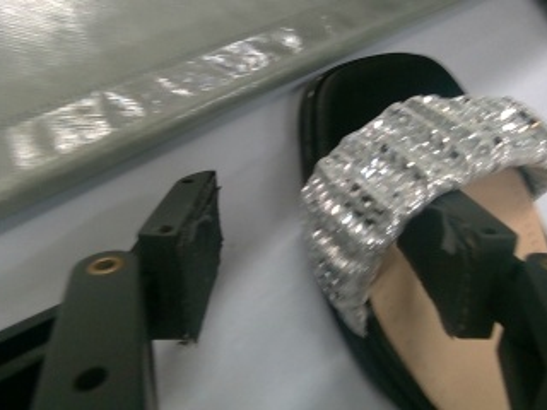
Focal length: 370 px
Operator: From where this photo was taken, how far away is point (342,70) (centimeters)? Tell me briefly.
Robot: Looks like 14.1 cm.
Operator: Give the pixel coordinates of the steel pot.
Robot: I can't see the steel pot here.
Operator: Give the pixel coordinates of the strap.
Robot: (428,161)
